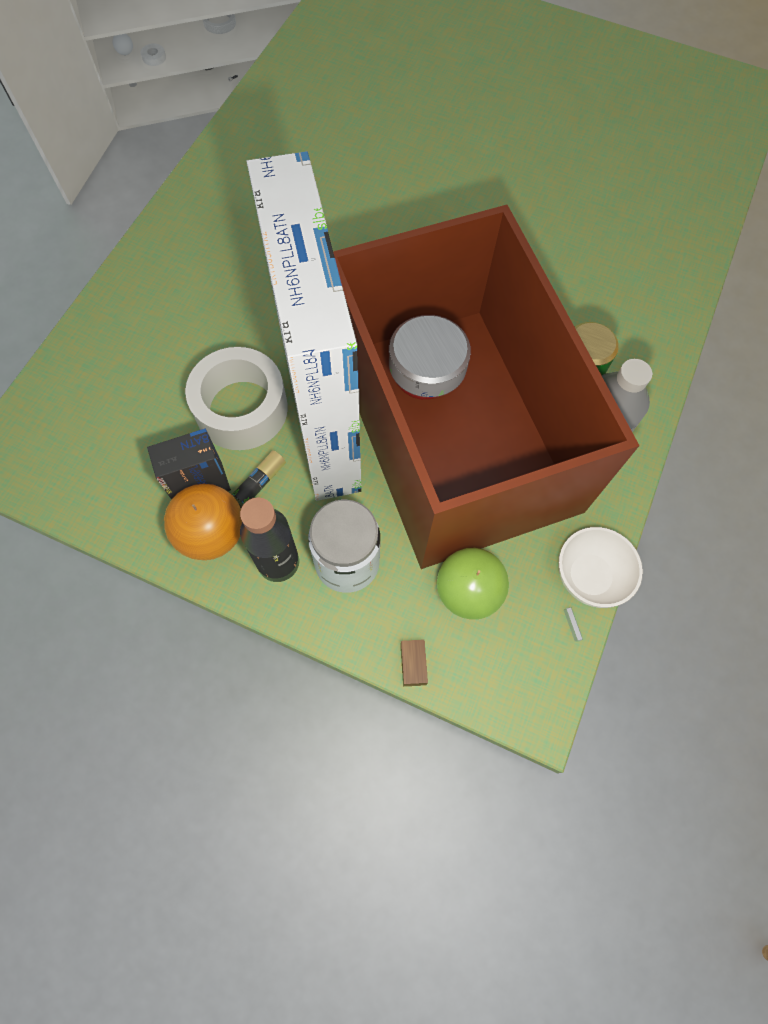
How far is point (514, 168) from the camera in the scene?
0.963 m

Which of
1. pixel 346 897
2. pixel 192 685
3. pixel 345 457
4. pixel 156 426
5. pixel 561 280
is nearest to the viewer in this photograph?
pixel 345 457

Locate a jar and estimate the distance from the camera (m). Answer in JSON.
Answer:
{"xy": [345, 545], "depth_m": 0.646}

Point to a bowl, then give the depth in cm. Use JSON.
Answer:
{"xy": [600, 567], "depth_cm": 74.9}

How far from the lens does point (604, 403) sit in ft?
2.092

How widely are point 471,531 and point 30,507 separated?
0.493m

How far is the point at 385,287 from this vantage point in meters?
0.758

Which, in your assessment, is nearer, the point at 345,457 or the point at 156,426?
the point at 345,457

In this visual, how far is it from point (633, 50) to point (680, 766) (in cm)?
136.9

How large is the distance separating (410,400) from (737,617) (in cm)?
119.2

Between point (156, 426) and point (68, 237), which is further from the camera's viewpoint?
point (68, 237)

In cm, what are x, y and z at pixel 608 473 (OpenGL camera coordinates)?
(21.9, 3.8, -66.4)

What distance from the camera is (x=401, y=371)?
0.701 m

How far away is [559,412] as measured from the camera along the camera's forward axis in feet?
2.417

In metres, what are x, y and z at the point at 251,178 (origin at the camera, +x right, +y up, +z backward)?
(-0.111, 0.279, -0.570)

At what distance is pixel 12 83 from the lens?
168.2 centimetres

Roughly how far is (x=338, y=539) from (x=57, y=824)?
3.896 ft

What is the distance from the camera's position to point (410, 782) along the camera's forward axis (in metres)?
1.469

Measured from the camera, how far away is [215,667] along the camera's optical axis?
5.080ft
